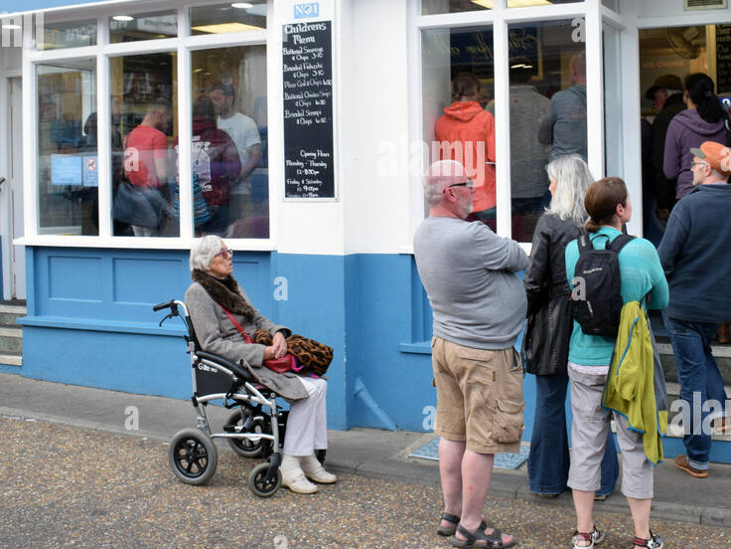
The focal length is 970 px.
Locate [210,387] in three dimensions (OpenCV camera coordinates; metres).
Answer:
(-0.96, 0.70, 6.17)

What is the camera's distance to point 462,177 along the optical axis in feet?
15.9

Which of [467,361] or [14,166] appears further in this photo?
[14,166]

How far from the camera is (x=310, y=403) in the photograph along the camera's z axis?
5.99 metres

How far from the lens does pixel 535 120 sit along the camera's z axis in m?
6.86

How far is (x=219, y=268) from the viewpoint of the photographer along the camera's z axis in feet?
20.0

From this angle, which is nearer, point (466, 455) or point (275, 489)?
point (466, 455)

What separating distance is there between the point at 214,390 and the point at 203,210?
255 centimetres

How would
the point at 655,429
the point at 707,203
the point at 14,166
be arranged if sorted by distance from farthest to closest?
the point at 14,166
the point at 707,203
the point at 655,429

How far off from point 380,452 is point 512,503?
1.25 m

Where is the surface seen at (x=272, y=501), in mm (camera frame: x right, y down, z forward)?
(-538, 1327, 5837)

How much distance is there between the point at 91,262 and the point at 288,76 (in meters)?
2.77

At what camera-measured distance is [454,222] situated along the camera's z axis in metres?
4.87

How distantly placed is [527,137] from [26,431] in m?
4.35

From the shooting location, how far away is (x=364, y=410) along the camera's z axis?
7317mm

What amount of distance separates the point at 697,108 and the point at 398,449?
10.3ft

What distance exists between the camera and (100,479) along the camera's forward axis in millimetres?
6331

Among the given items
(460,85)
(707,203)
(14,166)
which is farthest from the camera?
(14,166)

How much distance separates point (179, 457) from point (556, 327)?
8.41ft

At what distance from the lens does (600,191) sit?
4777mm

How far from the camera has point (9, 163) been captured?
34.3 feet

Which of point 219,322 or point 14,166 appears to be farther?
point 14,166

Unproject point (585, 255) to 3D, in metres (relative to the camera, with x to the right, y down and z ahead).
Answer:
(1.11, -0.10, 4.82)
